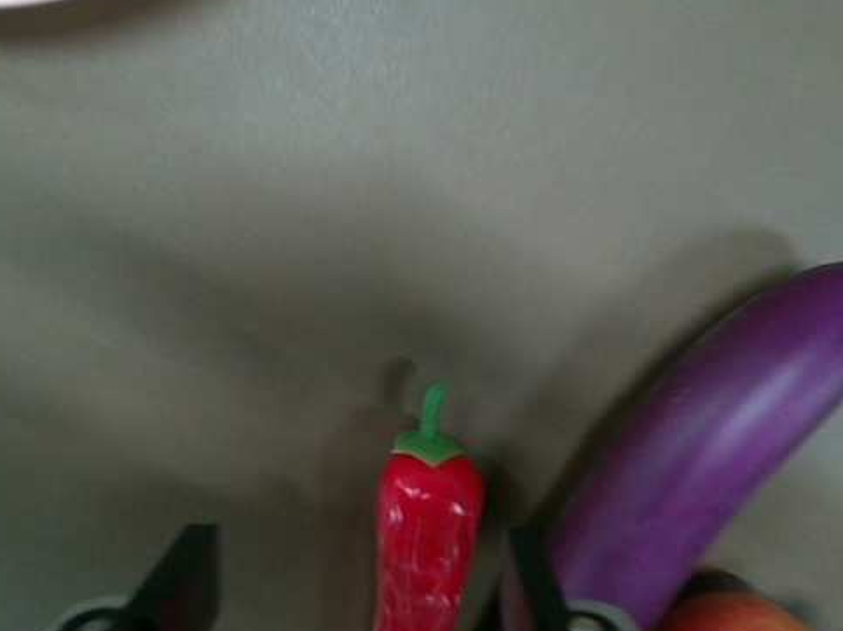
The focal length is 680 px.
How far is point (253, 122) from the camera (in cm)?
18.6
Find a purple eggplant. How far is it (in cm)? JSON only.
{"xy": [760, 380], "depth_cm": 18.8}
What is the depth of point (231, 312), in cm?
19.9
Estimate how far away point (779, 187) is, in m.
0.206
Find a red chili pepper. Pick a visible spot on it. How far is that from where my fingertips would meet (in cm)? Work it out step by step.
Where the fingertips would meet: at (360, 555), depth ≈ 16.4 cm
Red chili pepper: at (430, 488), depth ≈ 19.6 cm
Forward = object depth − fingertip depth = 19.6 − 16.4 = 3.2 cm
Right of the fingertips ≈ 1.8 cm
Down from the fingertips ≈ -0.8 cm
Total distance = √(forward² + right² + down²) = √(3.2² + 1.8² + (-0.8)²) = 3.8 cm
